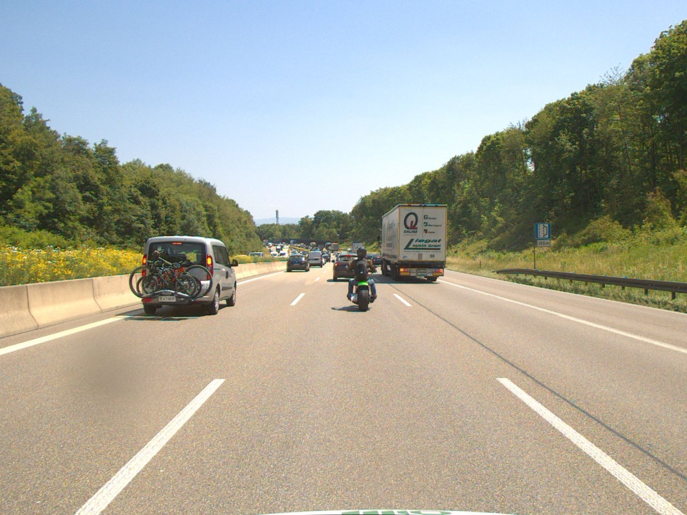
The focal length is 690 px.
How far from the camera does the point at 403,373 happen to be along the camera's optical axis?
8.77 m

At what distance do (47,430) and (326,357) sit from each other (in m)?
4.68

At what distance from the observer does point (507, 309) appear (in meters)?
19.0

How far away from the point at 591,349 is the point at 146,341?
737 cm

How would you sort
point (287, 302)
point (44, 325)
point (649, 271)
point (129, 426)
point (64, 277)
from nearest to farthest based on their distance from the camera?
1. point (129, 426)
2. point (44, 325)
3. point (64, 277)
4. point (287, 302)
5. point (649, 271)

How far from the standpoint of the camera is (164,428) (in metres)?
5.97

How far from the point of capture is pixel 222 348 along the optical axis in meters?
11.0

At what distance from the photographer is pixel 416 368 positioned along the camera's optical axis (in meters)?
9.20

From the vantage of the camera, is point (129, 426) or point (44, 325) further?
point (44, 325)

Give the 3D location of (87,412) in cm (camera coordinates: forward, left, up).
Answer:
(664, 242, -140)

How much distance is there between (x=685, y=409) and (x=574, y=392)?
1147mm

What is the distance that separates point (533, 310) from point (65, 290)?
38.6ft

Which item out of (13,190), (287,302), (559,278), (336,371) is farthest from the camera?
(13,190)

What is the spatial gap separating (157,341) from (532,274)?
2974 centimetres

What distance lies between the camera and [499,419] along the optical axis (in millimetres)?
6481

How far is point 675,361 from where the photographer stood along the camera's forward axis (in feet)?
32.7

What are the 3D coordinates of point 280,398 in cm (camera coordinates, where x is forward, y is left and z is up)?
(721, 65, -140)

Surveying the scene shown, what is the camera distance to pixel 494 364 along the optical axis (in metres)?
9.49

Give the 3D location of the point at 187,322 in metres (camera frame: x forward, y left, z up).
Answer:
(15.02, 3.35, -1.33)

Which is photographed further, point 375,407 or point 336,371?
point 336,371

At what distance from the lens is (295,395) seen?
741cm

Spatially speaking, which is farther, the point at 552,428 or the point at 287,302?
the point at 287,302

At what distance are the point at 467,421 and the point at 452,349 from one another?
4773 millimetres
